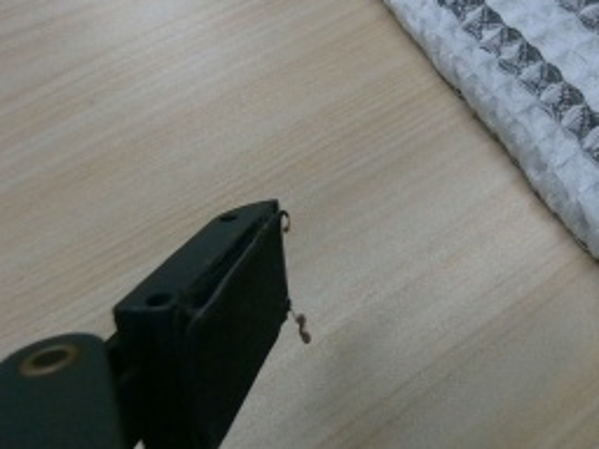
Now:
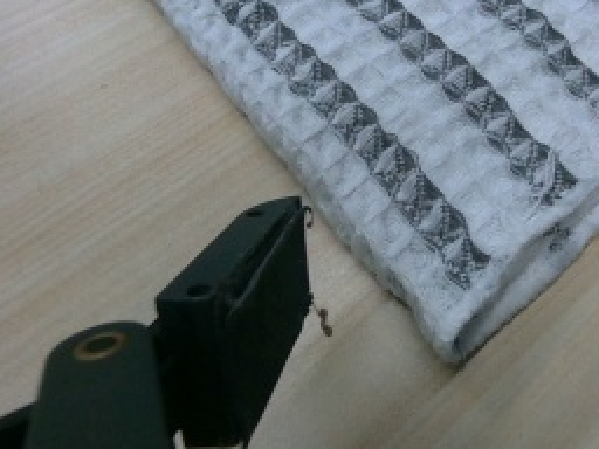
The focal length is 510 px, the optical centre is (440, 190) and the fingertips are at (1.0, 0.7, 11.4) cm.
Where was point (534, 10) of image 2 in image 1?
out of view
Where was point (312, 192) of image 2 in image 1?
[523, 160]
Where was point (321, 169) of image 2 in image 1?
[536, 139]
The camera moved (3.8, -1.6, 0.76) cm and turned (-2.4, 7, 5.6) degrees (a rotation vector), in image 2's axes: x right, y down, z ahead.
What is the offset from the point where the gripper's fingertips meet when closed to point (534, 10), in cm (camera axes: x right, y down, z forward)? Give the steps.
In image 1: out of view, so can't triangulate
Estimated depth ≈ 17.2 cm
Right of the camera = (x − centre x) × depth ÷ focal length = (534 − 440) × 17.2 ÷ 510 = 3.2 cm
Down from the camera = (y − centre y) × depth ÷ focal length = (10 − 190) × 17.2 ÷ 510 = -6.1 cm
From the fingertips = (right, down, depth) − fingertips = (3.2, -6.1, 17.2) − (1.0, 0.7, 11.4) = (2.2, -6.8, 5.8) cm
Is that point where the fingertips would close? no
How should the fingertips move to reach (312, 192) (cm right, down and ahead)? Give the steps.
In image 1: (523, 160)
Lens distortion: small
Corrected for the turn = (523, 160) rotated by (2.4, -7, -5.6) degrees = (456, 134)
Parallax in x = 456 − 312 = 144 px
Pixels from centre = 456 − 440 = 16 px
Depth = (focal length × move right − pixels from centre × move ahead) ÷ parallax = (510 × 3.8 − 16 × 0.76) ÷ 144 = (1938 − 12.16) ÷ 144 = 1925.84 ÷ 144 = 13.4 cm
Right of the camera = (x − centre x) × depth ÷ focal length = (312 − 440) × 13.4 ÷ 510 = -3.4 cm
Down from the camera = (y − centre y) × depth ÷ focal length = (192 − 190) × 13.4 ÷ 510 = 0.1 cm
From the fingertips = (right, down, depth) − fingertips = (-3.4, 0.1, 13.4) − (1.0, 0.7, 11.4) = (-4.4, -0.6, 2.0) cm
Is that point where the fingertips would close? no
